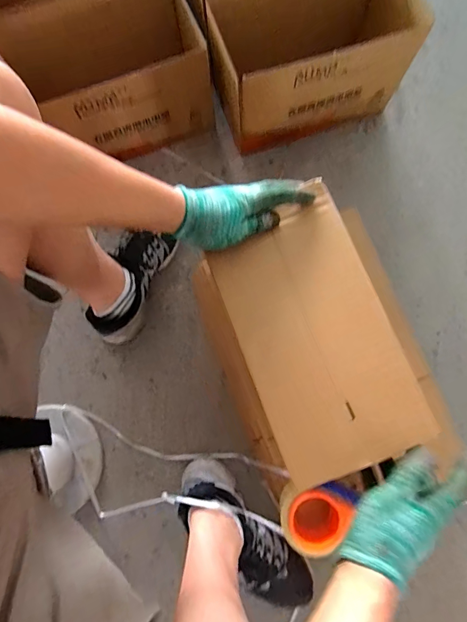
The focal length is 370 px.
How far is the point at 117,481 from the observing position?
714mm

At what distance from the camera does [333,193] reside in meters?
0.79

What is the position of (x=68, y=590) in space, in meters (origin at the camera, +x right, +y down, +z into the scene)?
(-0.162, 0.276, 0.387)

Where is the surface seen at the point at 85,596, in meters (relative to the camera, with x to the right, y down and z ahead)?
(-0.147, 0.284, 0.389)

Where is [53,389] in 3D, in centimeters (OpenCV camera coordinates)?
(-34.3, 14.9, 72.6)

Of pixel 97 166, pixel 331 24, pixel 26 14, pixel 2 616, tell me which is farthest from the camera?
pixel 331 24

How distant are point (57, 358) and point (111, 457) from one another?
0.22 m

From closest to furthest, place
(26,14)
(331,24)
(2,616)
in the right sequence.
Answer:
(2,616), (26,14), (331,24)

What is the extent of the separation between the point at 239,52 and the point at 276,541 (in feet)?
2.98

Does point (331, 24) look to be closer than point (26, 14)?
No

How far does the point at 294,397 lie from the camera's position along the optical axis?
452mm

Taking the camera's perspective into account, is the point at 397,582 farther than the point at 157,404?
No

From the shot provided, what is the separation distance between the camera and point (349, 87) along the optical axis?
0.67m

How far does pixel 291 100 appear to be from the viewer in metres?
0.66

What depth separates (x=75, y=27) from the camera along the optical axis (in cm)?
64.4

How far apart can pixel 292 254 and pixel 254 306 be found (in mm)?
79

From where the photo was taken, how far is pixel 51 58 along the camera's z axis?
0.70 m

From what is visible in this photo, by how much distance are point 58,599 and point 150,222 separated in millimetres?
374

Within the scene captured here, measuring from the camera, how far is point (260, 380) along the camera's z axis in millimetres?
459

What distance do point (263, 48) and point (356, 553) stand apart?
2.787ft

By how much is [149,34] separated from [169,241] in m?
0.44

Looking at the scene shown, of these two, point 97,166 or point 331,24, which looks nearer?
point 97,166

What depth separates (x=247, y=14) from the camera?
0.65 m
